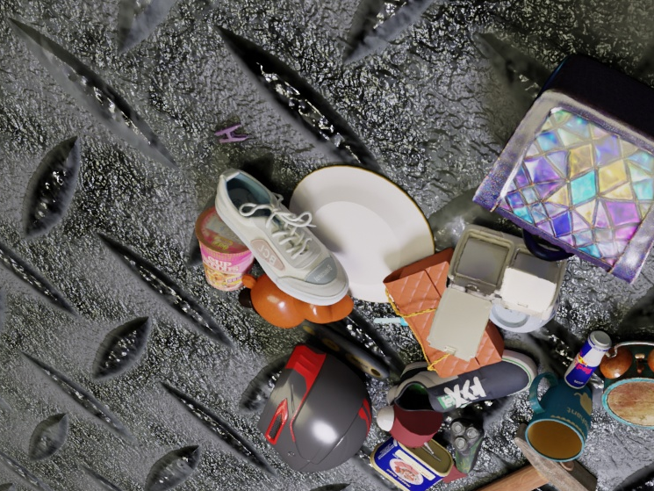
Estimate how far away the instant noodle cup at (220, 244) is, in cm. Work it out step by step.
Edges: (195, 227), (242, 284)
True size: about 11.3 cm
Size in the image = sqrt((242 - 195)^2 + (284 - 227)^2) = 74 px
Focal length: about 810 px
Distance from the camera = focal length * true size / size in the image = 810 * 11.3 / 74 = 123.7 cm
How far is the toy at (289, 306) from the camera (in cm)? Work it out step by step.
Edges: (239, 291), (346, 317)
True size: about 16.5 cm
Size in the image = sqrt((346 - 239)^2 + (317 - 291)^2) = 110 px
Distance from the camera = focal length * true size / size in the image = 810 * 16.5 / 110 = 121.5 cm
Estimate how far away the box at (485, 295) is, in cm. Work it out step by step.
Edges: (503, 232), (463, 359)
True size: about 16.2 cm
Size in the image = sqrt((503 - 463)^2 + (359 - 232)^2) = 133 px
Distance from the camera = focal length * true size / size in the image = 810 * 16.2 / 133 = 98.7 cm
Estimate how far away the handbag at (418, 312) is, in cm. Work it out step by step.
Edges: (413, 262), (474, 370)
True size: about 17.6 cm
Size in the image = sqrt((474 - 413)^2 + (370 - 262)^2) = 124 px
Distance from the camera = focal length * true size / size in the image = 810 * 17.6 / 124 = 115.0 cm
